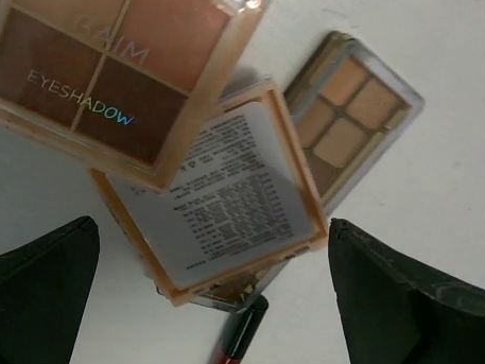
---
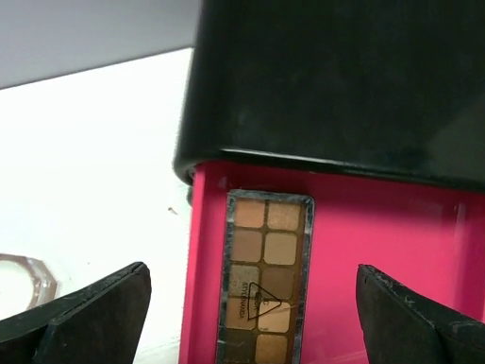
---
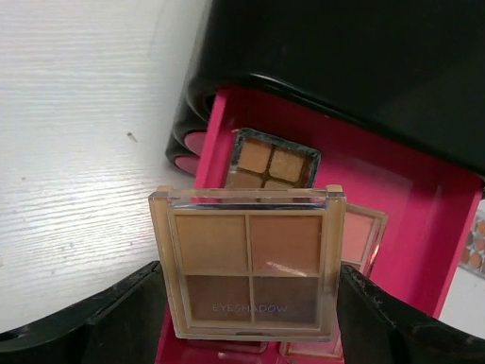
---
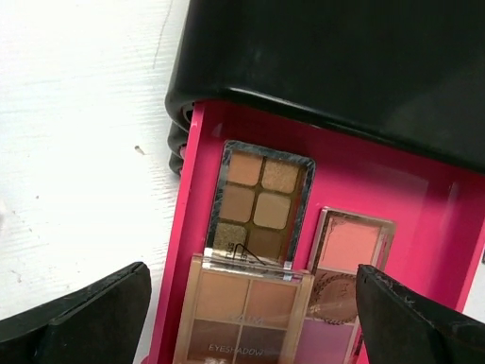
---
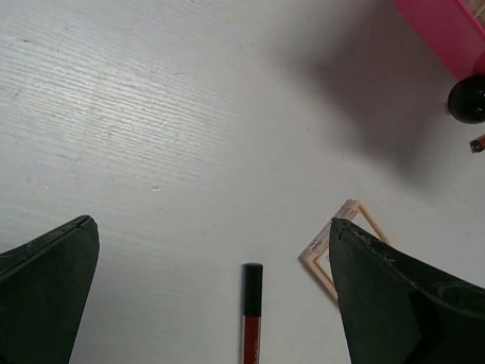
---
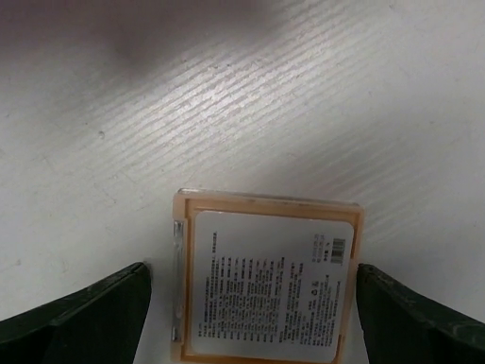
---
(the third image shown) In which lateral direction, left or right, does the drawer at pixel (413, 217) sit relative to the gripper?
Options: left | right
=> right
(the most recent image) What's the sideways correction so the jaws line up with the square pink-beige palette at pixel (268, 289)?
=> 0.7 centimeters right
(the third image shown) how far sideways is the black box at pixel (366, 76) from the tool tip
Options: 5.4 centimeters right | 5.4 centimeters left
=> 5.4 centimeters right
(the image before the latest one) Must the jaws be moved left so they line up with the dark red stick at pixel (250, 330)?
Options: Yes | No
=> No
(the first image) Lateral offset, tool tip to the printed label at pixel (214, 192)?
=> 0.1 centimeters right
